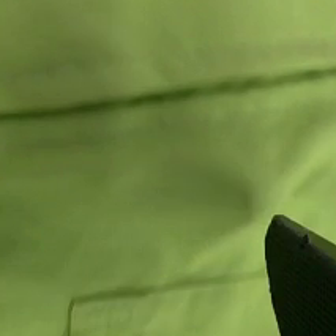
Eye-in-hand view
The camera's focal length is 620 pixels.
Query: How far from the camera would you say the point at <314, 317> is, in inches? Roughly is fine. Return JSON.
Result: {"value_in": 5}
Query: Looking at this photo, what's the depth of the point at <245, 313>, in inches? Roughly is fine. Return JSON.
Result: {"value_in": 7}
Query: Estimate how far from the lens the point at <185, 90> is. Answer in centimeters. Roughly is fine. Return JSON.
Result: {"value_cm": 17}
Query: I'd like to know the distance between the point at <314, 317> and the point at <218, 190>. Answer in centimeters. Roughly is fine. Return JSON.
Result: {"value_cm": 6}
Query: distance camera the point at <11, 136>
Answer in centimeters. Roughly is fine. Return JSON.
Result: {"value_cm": 14}
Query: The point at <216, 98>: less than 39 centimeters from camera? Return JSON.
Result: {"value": true}
